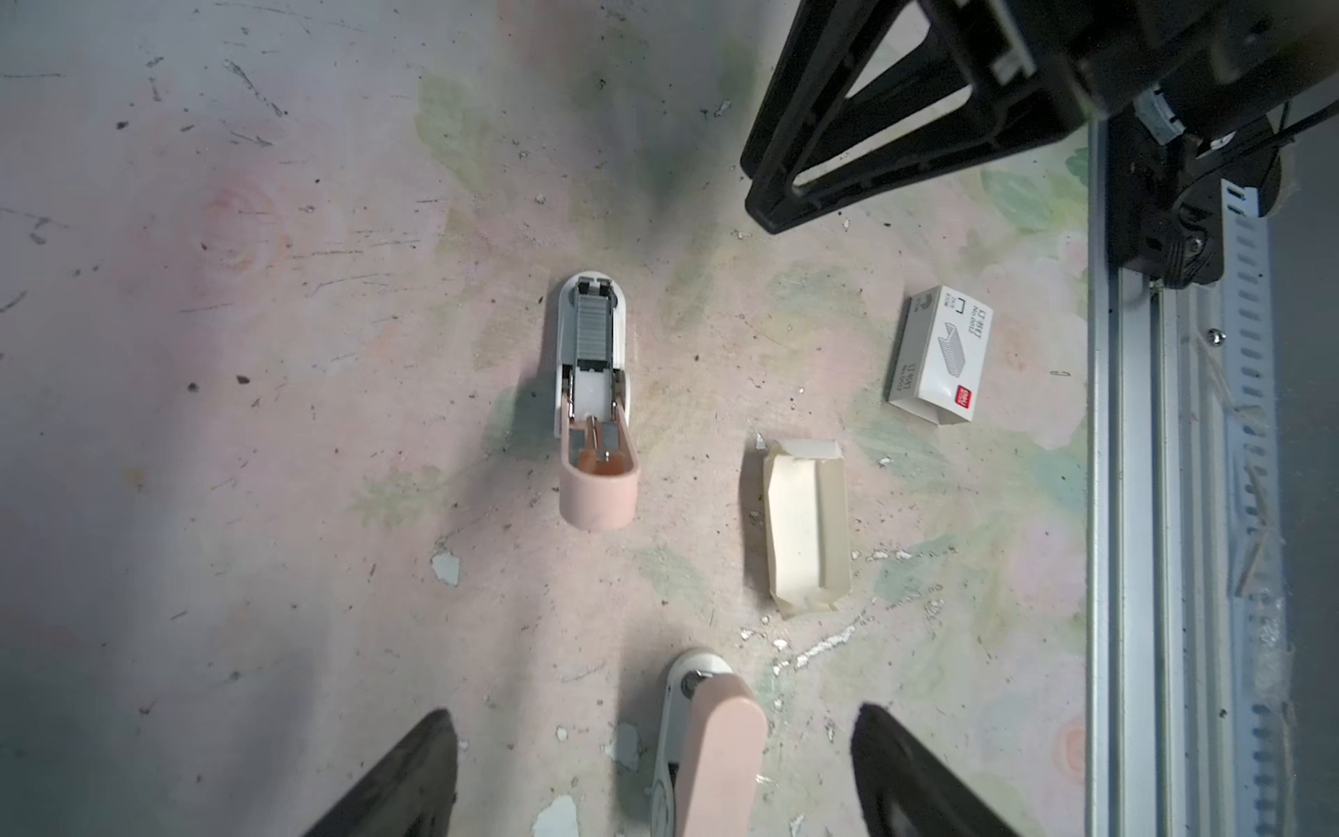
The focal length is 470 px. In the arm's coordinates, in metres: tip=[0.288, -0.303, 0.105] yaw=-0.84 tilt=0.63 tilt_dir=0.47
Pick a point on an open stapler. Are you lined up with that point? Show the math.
Open stapler: at (593, 405)
Spot straight below the gripper: (601, 630)
Offset right in the image ~ -0.006 m
Offset up in the image ~ 0.080 m
Image right, in the arm's axes = (cos(yaw), sin(yaw)) = (cos(-0.84), sin(-0.84)) = (0.667, -0.745)
Image up, in the arm's axes = (-sin(yaw), cos(yaw)) = (0.745, 0.667)
Move = offset right * image right + offset up * image up = -0.006 * (0.667, -0.745) + 0.080 * (0.745, 0.667) = (0.056, 0.058) m
New position = tip + move = (0.288, -0.303) + (0.056, 0.058) = (0.344, -0.245) m
Distance to move = sqrt(0.056**2 + 0.058**2) = 0.081 m
Lined up (within 0.02 m)? 0.081 >= 0.02, so no
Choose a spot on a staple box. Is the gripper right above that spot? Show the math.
Staple box: at (942, 354)
Spot straight below the gripper: (601, 630)
Offset right in the image ~ 0.153 m
Offset up in the image ~ 0.110 m
Image right, in the arm's axes = (cos(yaw), sin(yaw)) = (cos(-0.84), sin(-0.84)) = (0.667, -0.745)
Image up, in the arm's axes = (-sin(yaw), cos(yaw)) = (0.745, 0.667)
Move = offset right * image right + offset up * image up = 0.153 * (0.667, -0.745) + 0.110 * (0.745, 0.667) = (0.184, -0.041) m
New position = tip + move = (0.288, -0.303) + (0.184, -0.041) = (0.472, -0.344) m
Distance to move = sqrt(0.184**2 + (-0.041)**2) = 0.189 m
Lined up (within 0.02 m)? 0.189 >= 0.02, so no
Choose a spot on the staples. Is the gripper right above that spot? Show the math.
Staples: at (592, 330)
Spot straight below the gripper: (601, 630)
Offset right in the image ~ -0.006 m
Offset up in the image ~ 0.109 m
Image right, in the arm's axes = (cos(yaw), sin(yaw)) = (cos(-0.84), sin(-0.84)) = (0.667, -0.745)
Image up, in the arm's axes = (-sin(yaw), cos(yaw)) = (0.745, 0.667)
Move = offset right * image right + offset up * image up = -0.006 * (0.667, -0.745) + 0.109 * (0.745, 0.667) = (0.077, 0.077) m
New position = tip + move = (0.288, -0.303) + (0.077, 0.077) = (0.365, -0.226) m
Distance to move = sqrt(0.077**2 + 0.077**2) = 0.109 m
Lined up (within 0.02 m)? 0.109 >= 0.02, so no
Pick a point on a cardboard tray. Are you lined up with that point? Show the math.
Cardboard tray: at (805, 525)
Spot straight below the gripper: (601, 630)
Offset right in the image ~ 0.090 m
Offset up in the image ~ 0.037 m
Image right, in the arm's axes = (cos(yaw), sin(yaw)) = (cos(-0.84), sin(-0.84)) = (0.667, -0.745)
Image up, in the arm's axes = (-sin(yaw), cos(yaw)) = (0.745, 0.667)
Move = offset right * image right + offset up * image up = 0.090 * (0.667, -0.745) + 0.037 * (0.745, 0.667) = (0.088, -0.042) m
New position = tip + move = (0.288, -0.303) + (0.088, -0.042) = (0.376, -0.345) m
Distance to move = sqrt(0.088**2 + (-0.042)**2) = 0.098 m
Lined up (within 0.02 m)? 0.098 >= 0.02, so no
